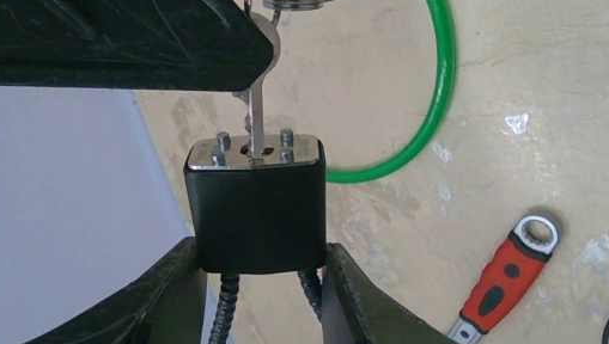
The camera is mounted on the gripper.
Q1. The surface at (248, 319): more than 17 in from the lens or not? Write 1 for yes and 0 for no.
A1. 1

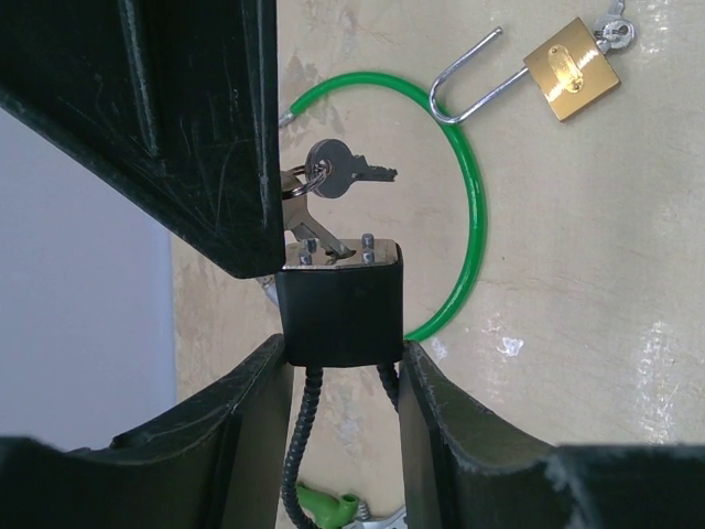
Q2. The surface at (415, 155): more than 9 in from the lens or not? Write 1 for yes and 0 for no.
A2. 1

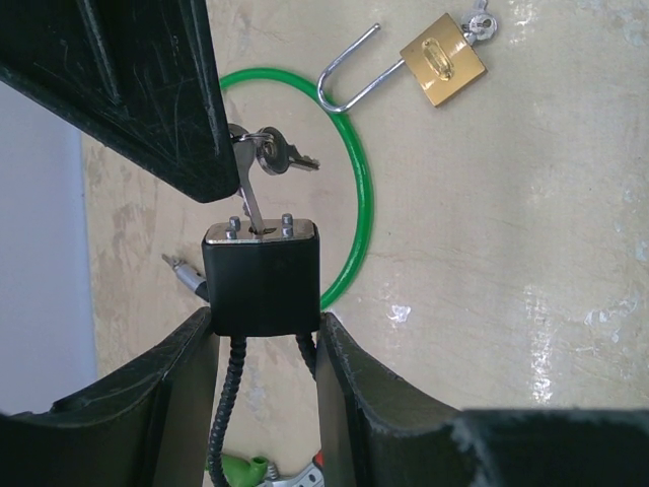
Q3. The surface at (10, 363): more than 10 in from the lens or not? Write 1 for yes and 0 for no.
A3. 1

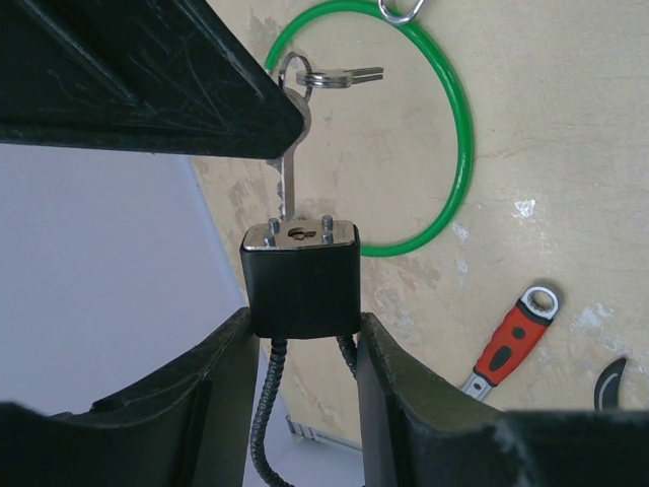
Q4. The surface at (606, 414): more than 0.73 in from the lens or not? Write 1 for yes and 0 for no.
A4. 1

